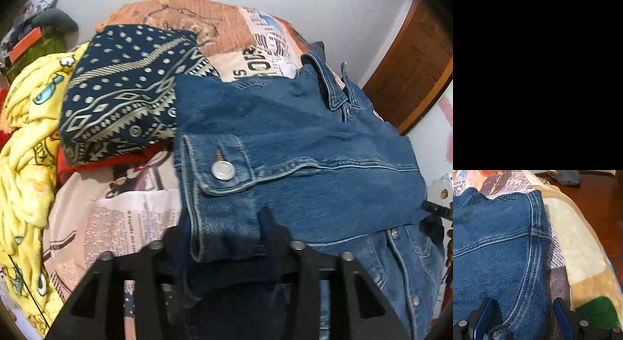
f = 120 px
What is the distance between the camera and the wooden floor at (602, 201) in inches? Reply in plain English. I'd estimate 39.9 inches.
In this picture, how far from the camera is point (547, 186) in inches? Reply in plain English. 11.5 inches from the camera.
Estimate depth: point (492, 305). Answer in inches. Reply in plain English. I'd estimate 3.9 inches.
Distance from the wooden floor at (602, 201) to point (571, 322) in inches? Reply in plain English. 51.2 inches or so.
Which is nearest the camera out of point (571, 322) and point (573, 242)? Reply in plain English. Point (571, 322) is the nearer one.
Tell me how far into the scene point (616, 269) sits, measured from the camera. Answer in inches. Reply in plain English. About 26.6 inches from the camera.
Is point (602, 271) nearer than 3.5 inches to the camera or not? no
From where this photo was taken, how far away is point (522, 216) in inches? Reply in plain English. Roughly 6.3 inches from the viewpoint.
